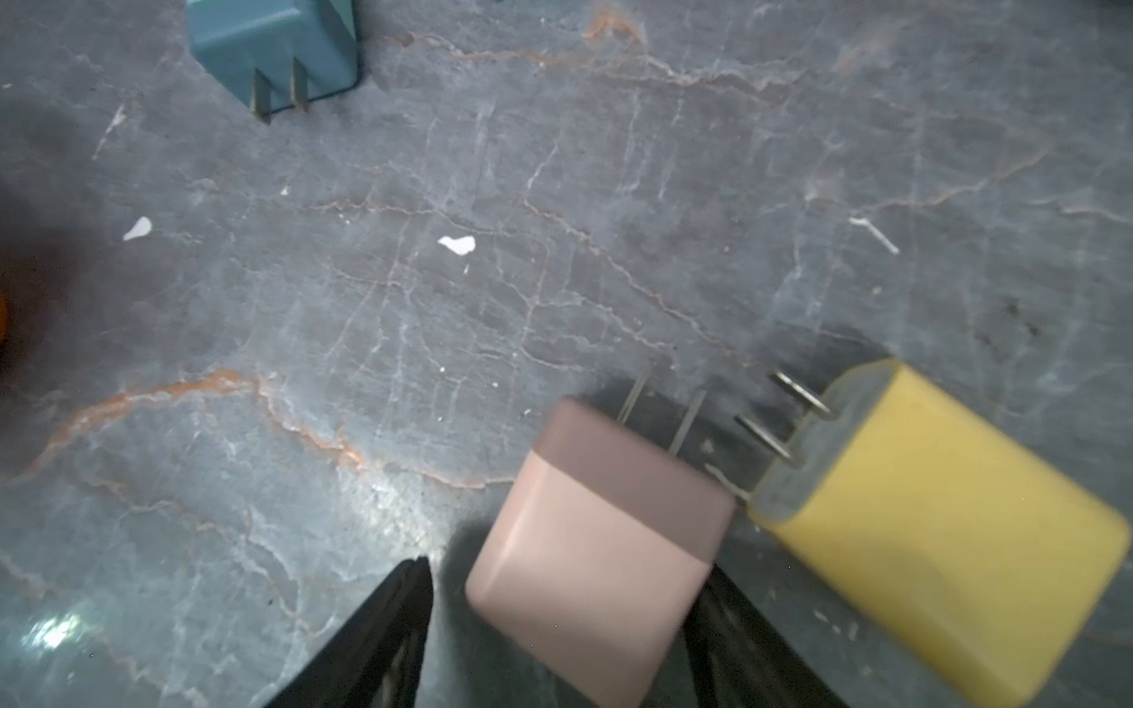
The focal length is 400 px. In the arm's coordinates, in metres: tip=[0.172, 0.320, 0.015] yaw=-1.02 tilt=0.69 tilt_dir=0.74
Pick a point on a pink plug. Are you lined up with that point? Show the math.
Pink plug: at (600, 553)
Spot straight below the gripper: (557, 578)
Offset right in the image ≈ 0.011 m
Offset up in the image ≈ 0.011 m
Image right, in the arm's axes = (cos(yaw), sin(yaw)) = (cos(-1.02), sin(-1.02)) = (0.523, -0.852)
Image up, in the arm's axes = (-sin(yaw), cos(yaw)) = (0.852, 0.523)
Move = offset right × image right + offset up × image up = 0.011 × (0.523, -0.852) + 0.011 × (0.852, 0.523) = (0.015, -0.004) m
New position = tip + move = (0.172, 0.320) + (0.015, -0.004) = (0.187, 0.316) m
Length of the move = √(0.015² + (-0.004)²) = 0.016 m
Lined up (within 0.02 m)? 0.016 < 0.02, so yes
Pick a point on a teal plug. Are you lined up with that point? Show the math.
Teal plug: at (276, 49)
Spot straight below the gripper: (557, 578)
Offset right in the image ≈ -0.084 m
Offset up in the image ≈ 0.137 m
Image right, in the arm's axes = (cos(yaw), sin(yaw)) = (cos(-1.02), sin(-1.02)) = (0.523, -0.852)
Image up, in the arm's axes = (-sin(yaw), cos(yaw)) = (0.852, 0.523)
Move = offset right × image right + offset up × image up = -0.084 × (0.523, -0.852) + 0.137 × (0.852, 0.523) = (0.073, 0.143) m
New position = tip + move = (0.172, 0.320) + (0.073, 0.143) = (0.245, 0.463) m
Length of the move = √(0.073² + 0.143²) = 0.161 m
Lined up (within 0.02 m)? 0.161 ≥ 0.02, so no
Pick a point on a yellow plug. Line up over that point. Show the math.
Yellow plug: at (938, 553)
Spot straight below the gripper: (557, 578)
Offset right in the image ≈ 0.070 m
Offset up in the image ≈ 0.013 m
Image right, in the arm's axes = (cos(yaw), sin(yaw)) = (cos(-1.02), sin(-1.02)) = (0.523, -0.852)
Image up, in the arm's axes = (-sin(yaw), cos(yaw)) = (0.852, 0.523)
Move = offset right × image right + offset up × image up = 0.070 × (0.523, -0.852) + 0.013 × (0.852, 0.523) = (0.048, -0.053) m
New position = tip + move = (0.172, 0.320) + (0.048, -0.053) = (0.220, 0.267) m
Length of the move = √(0.048² + (-0.053)²) = 0.072 m
Lined up to begin with (within 0.02 m)? 0.072 ≥ 0.02, so no
